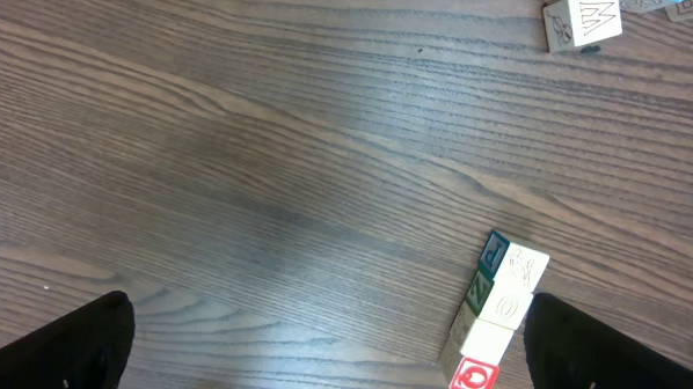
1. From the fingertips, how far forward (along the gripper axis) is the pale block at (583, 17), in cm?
About 17.7 cm.
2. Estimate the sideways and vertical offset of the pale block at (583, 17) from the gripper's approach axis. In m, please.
The gripper should go 0.159 m to the right and 0.062 m up.
